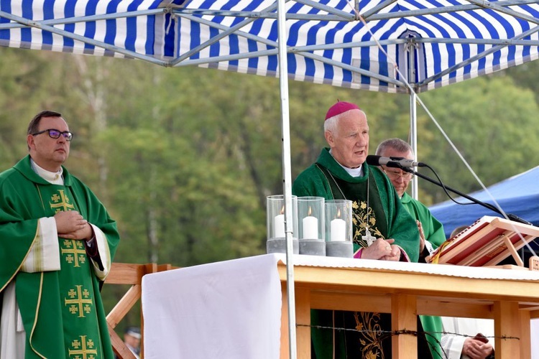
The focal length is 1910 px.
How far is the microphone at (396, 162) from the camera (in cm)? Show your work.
Opposite edges: (366, 159), (426, 164)
Actual size parallel to the image plane ≈ 27.6 cm
Size in pixels = sqrt((426 - 366)^2 + (164 - 159)^2) = 60 px
Depth = focal length * actual size / size in pixels = 1910 * 27.6 / 60 = 878.6 cm
